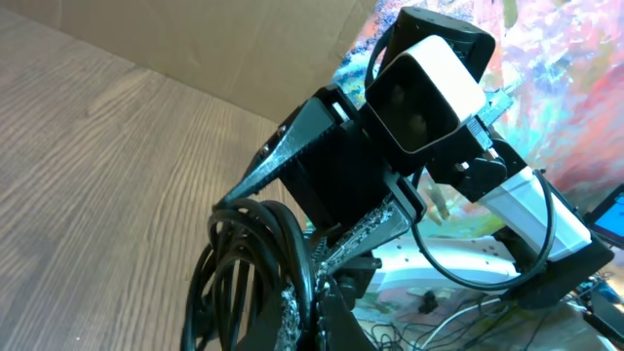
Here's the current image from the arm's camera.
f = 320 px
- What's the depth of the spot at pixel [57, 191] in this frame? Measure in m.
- 0.415m
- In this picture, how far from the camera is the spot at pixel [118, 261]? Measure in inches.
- 15.3in
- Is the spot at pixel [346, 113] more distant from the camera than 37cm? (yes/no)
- no
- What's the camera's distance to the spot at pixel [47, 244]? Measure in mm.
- 361mm
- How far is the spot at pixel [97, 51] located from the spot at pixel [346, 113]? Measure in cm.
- 74.8cm
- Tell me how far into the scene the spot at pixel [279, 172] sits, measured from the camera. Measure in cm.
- 16.4cm
